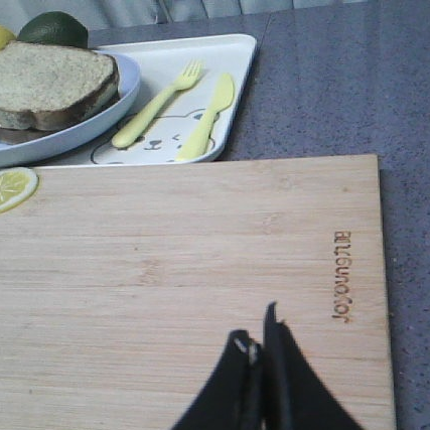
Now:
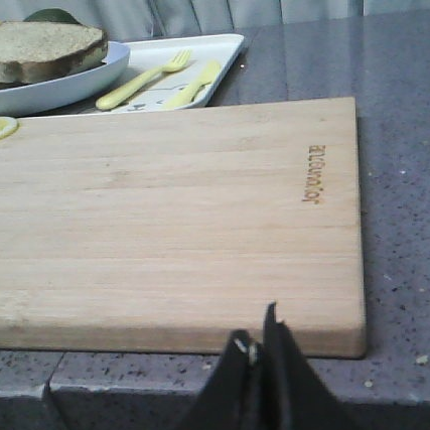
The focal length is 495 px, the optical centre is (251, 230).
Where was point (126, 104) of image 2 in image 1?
[142, 139]
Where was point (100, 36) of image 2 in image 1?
[110, 69]
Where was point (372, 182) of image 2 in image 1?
[397, 272]
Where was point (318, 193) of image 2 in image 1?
[347, 307]
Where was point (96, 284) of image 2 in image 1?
[145, 427]
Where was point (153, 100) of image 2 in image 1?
[169, 134]
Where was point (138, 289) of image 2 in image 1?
out of view
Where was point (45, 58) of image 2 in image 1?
[59, 105]
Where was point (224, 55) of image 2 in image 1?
[237, 67]
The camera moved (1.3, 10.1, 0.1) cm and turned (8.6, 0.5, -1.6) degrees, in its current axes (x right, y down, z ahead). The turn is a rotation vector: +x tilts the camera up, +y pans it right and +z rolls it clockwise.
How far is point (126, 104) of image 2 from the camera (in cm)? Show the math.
Same point in image 1: (142, 139)
Lens distortion: small
Without the rotation = (142, 139) rotated by (-8.6, -0.5, 1.6) degrees = (141, 211)
Parallax in y = 211 - 104 = 107 px
Pixels from centre = 211 - 230 = -19 px
Depth = (focal length · move down - pixels from centre · move ahead) / parallax = (495 · 10.1 - (-19) · 0.1) / 107 = (4999.5 - (-1.9)) / 107 = 5001.4 / 107 = 46.7 cm
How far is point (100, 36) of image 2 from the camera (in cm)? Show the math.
Same point in image 1: (110, 69)
Lens distortion: small
Without the rotation = (110, 69) rotated by (-8.6, -0.5, 1.6) degrees = (114, 144)
Parallax in y = 144 - 36 = 108 px
Pixels from centre = 144 - 230 = -86 px
Depth = (focal length · move down - pixels from centre · move ahead) / parallax = (495 · 10.1 - (-86) · 0.1) / 108 = (4999.5 - (-8.6)) / 108 = 5008.1 / 108 = 46.4 cm
